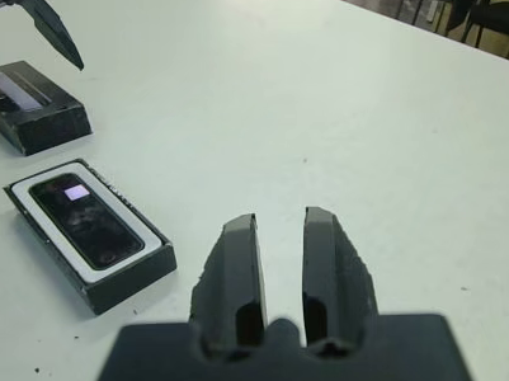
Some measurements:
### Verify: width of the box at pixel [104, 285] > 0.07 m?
No.

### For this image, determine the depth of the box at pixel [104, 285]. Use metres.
0.187

